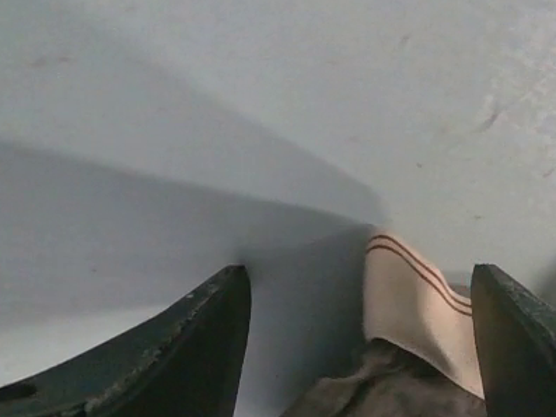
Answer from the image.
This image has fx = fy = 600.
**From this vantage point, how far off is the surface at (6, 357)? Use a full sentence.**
The z-distance from the camera to the surface at (6, 357) is 15.0 centimetres.

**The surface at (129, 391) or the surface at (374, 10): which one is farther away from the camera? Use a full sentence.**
Comparing the surface at (129, 391) with the surface at (374, 10), the object at greater depth is the surface at (374, 10).

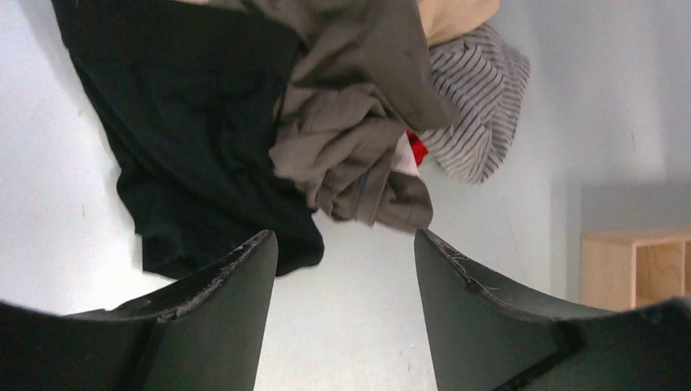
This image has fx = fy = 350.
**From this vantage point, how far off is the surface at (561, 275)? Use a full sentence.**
The z-distance from the camera to the surface at (561, 275) is 38.5 centimetres.

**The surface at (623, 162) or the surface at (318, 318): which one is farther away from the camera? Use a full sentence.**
Comparing the surface at (623, 162) with the surface at (318, 318), the object at greater depth is the surface at (623, 162).

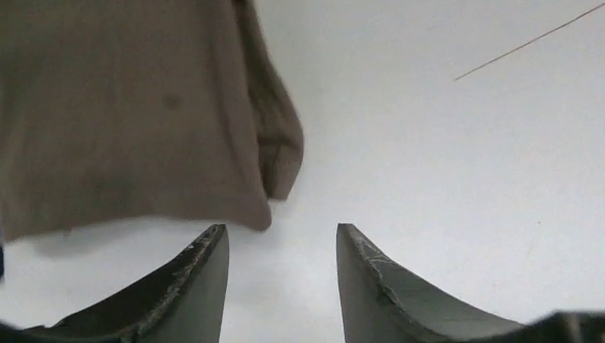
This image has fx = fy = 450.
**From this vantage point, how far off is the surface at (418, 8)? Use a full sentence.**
The z-distance from the camera to the surface at (418, 8) is 15.8 centimetres.

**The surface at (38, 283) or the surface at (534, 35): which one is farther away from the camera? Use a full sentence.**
Comparing the surface at (38, 283) with the surface at (534, 35), the object at greater depth is the surface at (38, 283).

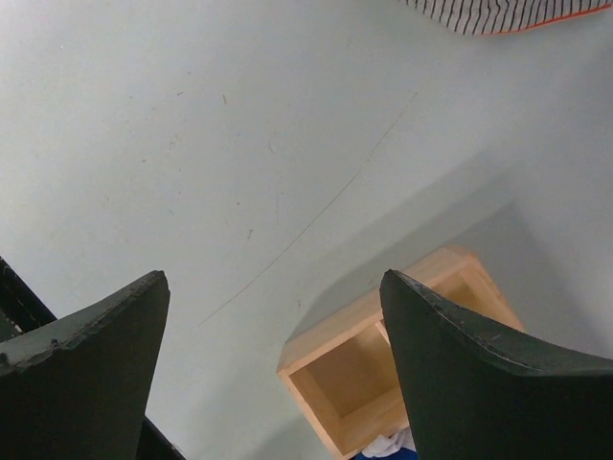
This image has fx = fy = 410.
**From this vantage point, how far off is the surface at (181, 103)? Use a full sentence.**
The z-distance from the camera to the surface at (181, 103) is 33.0 centimetres.

